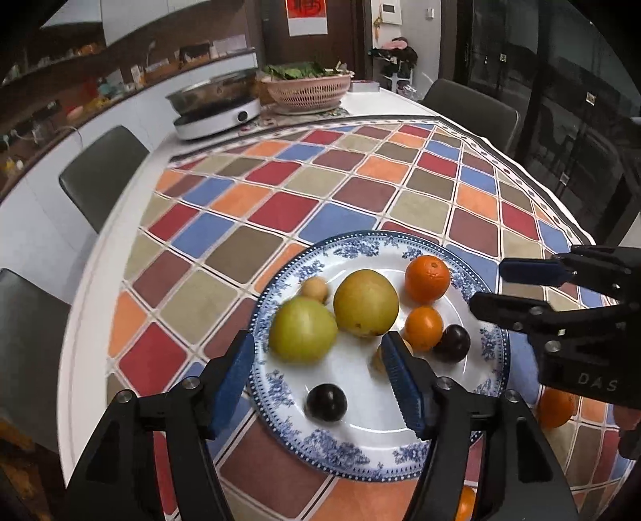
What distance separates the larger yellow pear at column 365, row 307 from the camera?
Around 16.2 centimeters.
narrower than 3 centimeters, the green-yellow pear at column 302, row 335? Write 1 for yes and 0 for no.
0
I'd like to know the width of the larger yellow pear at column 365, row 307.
I'd put it at 4.8 centimeters.
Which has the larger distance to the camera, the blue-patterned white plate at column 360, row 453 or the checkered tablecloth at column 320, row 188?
The checkered tablecloth is the farther one.
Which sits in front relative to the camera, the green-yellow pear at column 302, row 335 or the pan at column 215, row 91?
The green-yellow pear is nearer.
